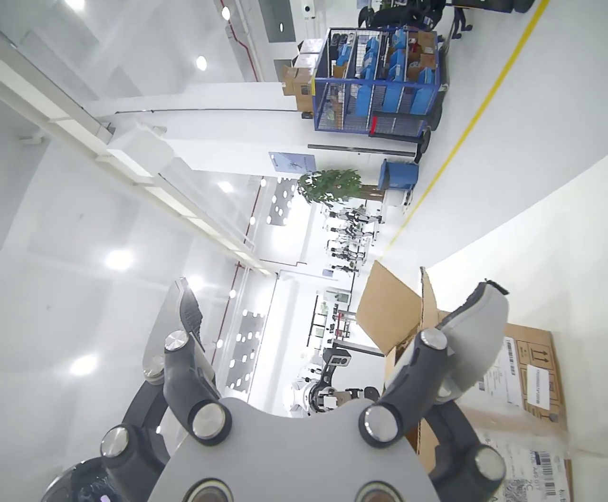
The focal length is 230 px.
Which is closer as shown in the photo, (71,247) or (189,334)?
(189,334)

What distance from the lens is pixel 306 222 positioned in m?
6.628

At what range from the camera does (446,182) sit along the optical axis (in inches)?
90.32

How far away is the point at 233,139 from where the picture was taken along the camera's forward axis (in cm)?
331.0

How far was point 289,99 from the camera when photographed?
10.862ft

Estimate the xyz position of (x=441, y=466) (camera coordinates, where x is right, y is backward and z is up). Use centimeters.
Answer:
(4.5, -7.1, -6.6)

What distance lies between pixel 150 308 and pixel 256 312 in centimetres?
266.6

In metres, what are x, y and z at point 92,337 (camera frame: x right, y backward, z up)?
(-2.883, -3.183, -1.141)

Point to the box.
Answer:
(387, 309)

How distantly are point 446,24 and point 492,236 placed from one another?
3.954 metres

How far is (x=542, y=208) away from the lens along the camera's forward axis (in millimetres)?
375

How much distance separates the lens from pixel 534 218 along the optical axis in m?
0.393

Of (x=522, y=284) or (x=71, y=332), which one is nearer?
(x=522, y=284)

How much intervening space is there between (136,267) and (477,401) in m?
4.498

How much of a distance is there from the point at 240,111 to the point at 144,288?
3244 mm

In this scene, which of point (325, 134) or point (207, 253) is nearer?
point (325, 134)

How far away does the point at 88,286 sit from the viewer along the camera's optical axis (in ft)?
10.201

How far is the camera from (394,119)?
290.5cm
